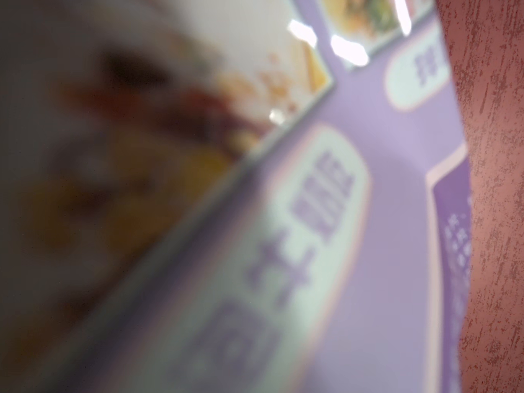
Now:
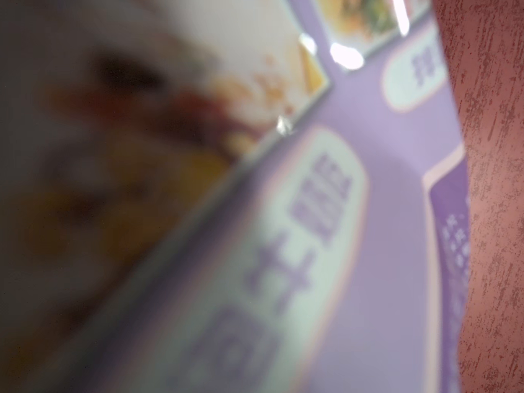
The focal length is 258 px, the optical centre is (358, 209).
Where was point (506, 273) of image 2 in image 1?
[504, 248]
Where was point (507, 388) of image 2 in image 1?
[510, 360]
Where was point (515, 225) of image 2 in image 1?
[511, 199]
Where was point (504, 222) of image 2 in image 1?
[500, 197]
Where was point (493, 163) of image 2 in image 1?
[486, 137]
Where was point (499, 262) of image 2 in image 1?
[497, 237]
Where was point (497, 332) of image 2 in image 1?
[497, 306]
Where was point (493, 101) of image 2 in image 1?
[484, 72]
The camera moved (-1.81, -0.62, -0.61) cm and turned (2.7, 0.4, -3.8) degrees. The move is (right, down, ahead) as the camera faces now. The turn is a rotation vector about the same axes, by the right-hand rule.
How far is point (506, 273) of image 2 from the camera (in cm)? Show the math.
In image 1: (504, 248)
Lens distortion: small
Corrected for the turn = (504, 248) rotated by (-2.7, -0.4, 3.8) degrees = (500, 270)
Disparity in x = 500 - 506 = -6 px, too small to triangulate
Estimated depth ~ 63.0 cm
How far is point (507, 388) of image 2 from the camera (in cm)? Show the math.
In image 1: (510, 360)
Lens distortion: small, but non-square pixels can throw off triangulation
Estimated depth ~ 66.8 cm
